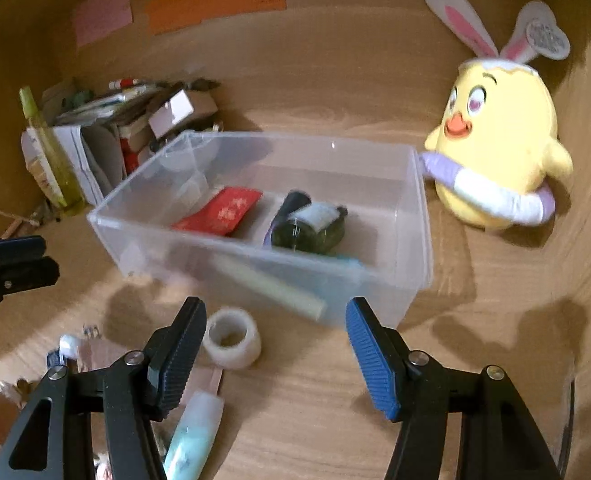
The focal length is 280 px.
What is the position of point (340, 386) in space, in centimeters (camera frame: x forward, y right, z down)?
(16.5, 3.1, 9.6)

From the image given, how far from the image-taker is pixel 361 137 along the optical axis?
35.9cm

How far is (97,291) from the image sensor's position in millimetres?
228

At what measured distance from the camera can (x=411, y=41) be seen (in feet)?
0.824

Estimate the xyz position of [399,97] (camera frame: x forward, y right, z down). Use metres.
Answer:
(0.307, 0.137, -0.180)

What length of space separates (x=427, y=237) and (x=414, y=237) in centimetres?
2.4

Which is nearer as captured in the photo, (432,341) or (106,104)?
(432,341)

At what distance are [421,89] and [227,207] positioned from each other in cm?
28.1

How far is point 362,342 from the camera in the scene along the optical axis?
9.7 centimetres

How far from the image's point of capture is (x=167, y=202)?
0.284m

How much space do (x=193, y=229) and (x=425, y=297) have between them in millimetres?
215

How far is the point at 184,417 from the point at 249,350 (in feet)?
0.207

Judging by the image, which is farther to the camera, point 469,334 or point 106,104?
point 106,104

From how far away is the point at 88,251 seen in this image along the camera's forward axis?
0.895 feet

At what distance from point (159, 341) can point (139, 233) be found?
125 millimetres

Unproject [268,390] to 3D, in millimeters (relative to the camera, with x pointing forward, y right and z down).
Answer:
(166, -16, 100)

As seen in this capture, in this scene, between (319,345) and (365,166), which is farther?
(365,166)

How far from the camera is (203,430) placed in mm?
131

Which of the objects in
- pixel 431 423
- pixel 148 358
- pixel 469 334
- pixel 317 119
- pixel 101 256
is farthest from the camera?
pixel 317 119

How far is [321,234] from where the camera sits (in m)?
0.208

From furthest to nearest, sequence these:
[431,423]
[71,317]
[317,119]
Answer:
[317,119] → [71,317] → [431,423]

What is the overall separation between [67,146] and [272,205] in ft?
0.979

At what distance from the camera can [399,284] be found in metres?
0.137
